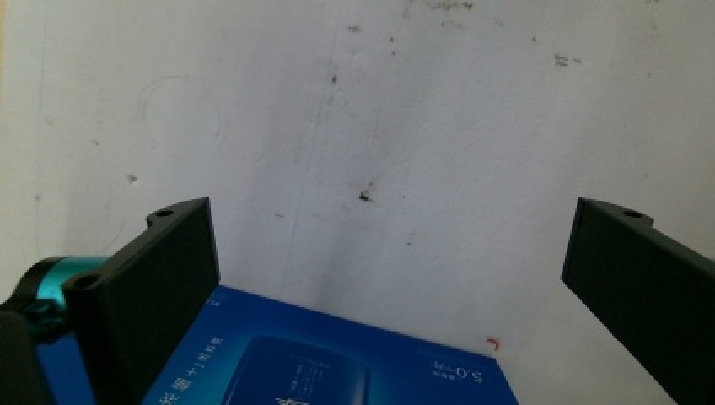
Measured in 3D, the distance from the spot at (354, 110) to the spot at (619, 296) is 7.0 inches.
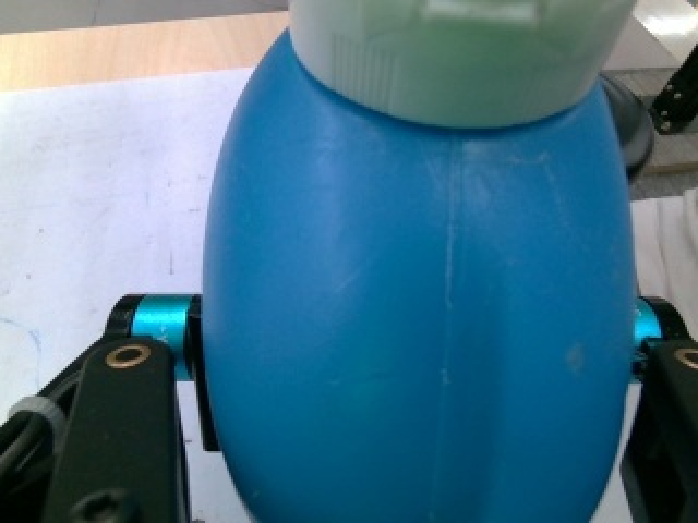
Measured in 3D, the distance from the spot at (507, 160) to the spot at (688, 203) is 17.0 inches.
